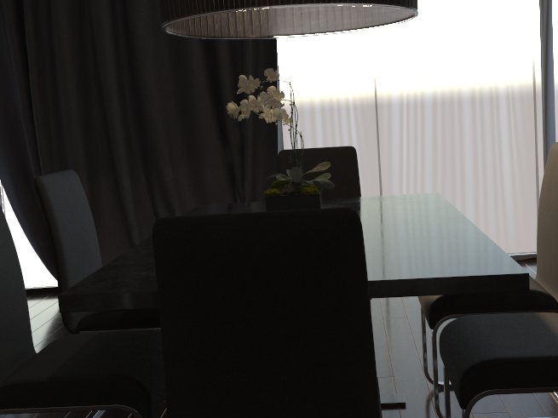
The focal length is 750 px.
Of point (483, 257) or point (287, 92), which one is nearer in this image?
point (483, 257)

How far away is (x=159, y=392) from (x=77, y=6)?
3.41 metres

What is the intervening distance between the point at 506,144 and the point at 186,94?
219 cm

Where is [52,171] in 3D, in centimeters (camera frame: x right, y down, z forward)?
(-144, -24, 485)

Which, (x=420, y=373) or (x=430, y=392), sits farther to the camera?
(x=420, y=373)

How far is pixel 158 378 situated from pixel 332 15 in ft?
3.84

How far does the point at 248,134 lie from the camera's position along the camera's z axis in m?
4.87

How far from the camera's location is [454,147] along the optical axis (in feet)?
16.7

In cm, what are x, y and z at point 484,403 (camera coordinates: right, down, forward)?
(78, 74, 282)

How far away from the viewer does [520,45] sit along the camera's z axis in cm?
502

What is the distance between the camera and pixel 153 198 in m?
4.93

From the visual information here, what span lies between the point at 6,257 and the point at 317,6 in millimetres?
1173

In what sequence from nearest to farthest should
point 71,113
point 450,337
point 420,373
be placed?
point 450,337, point 420,373, point 71,113

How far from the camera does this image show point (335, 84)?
5057 millimetres

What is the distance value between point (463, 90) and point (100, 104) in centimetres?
242

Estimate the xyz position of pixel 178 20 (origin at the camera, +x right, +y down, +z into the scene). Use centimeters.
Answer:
(-28, -53, 211)

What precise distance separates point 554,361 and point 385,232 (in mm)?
617

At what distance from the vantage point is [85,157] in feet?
15.8

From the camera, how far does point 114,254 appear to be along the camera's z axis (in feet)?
16.0

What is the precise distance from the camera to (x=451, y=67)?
5.01 m

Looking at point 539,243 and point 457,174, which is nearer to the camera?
point 539,243

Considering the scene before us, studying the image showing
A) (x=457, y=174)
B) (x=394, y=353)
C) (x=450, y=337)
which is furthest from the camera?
(x=457, y=174)

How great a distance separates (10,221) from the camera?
524 centimetres
